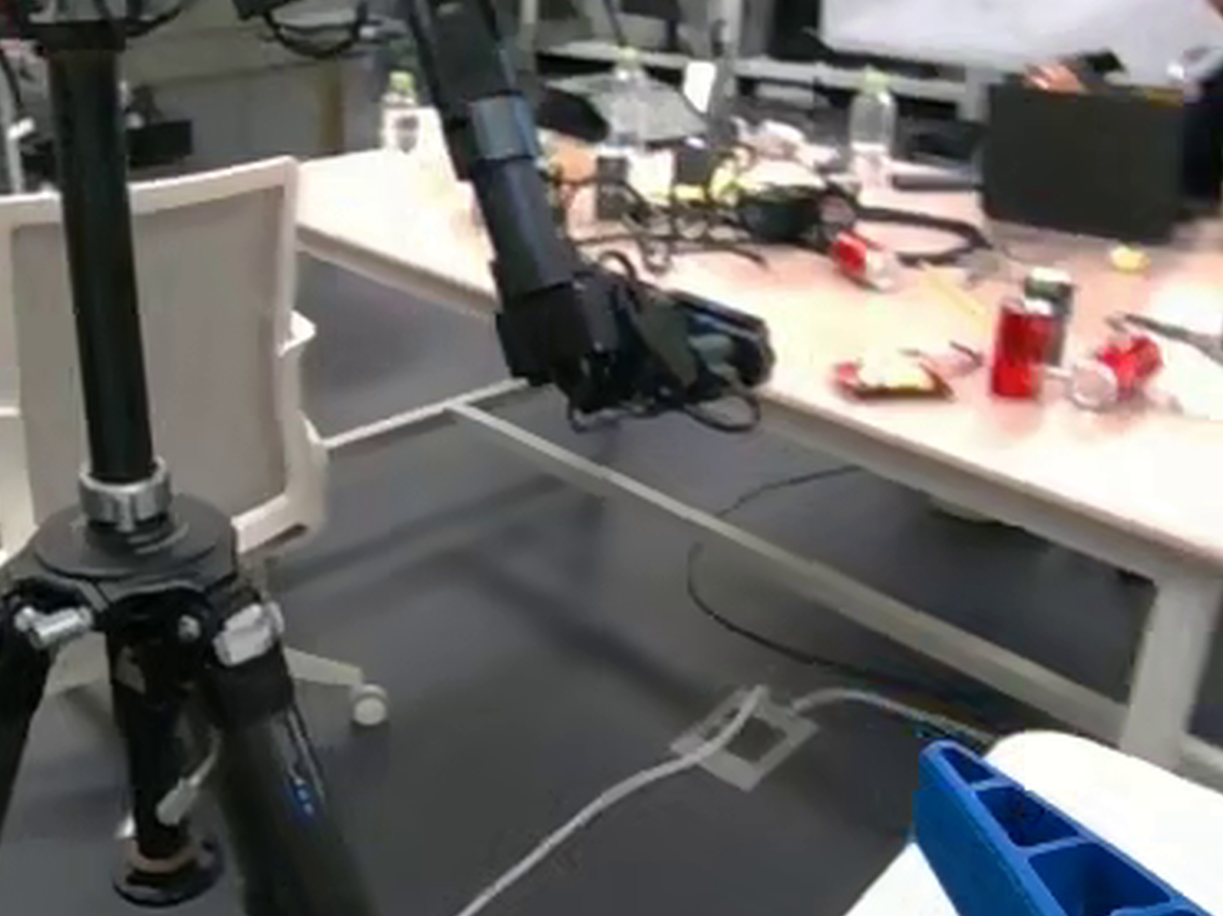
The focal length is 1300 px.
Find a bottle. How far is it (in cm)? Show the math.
Pixel: (870, 137)
Edge pixels: (870, 71), (870, 190)
Apparent size = 190 - 71 = 119 px
Real size ~ 19.4 cm
Distance from the camera = focal length * real size / apparent size = 1300 * 19.4 / 119 = 211.9 cm
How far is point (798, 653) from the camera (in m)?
2.257
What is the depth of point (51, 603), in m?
0.629
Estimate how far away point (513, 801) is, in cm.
192.5
